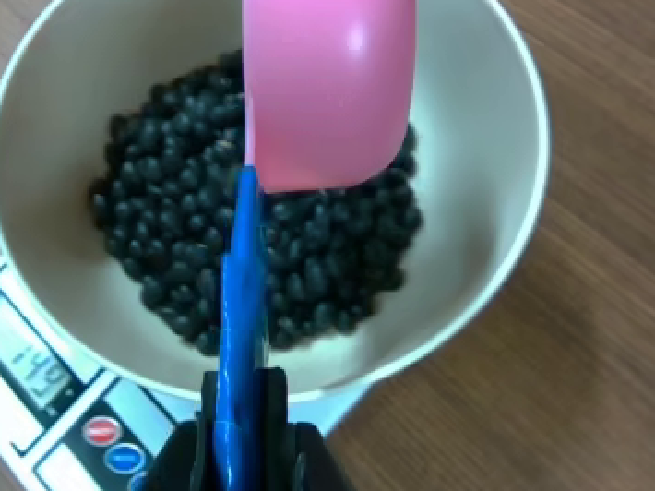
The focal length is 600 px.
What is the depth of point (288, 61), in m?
0.118
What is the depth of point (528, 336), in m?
0.246
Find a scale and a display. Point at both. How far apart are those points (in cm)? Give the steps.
Scale: at (78, 427), depth ≈ 23.6 cm
Display: at (28, 360), depth ≈ 24.9 cm
Offset across the image ≈ 3.4 cm
Depth offset = 24.9 - 23.6 = 1.3 cm
Distance = √(offset across the image² + depth offset²) = √(3.4² + 1.3²) = 3.6 cm
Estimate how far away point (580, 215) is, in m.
0.261
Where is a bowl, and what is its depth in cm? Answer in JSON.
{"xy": [139, 23], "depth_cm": 22.6}
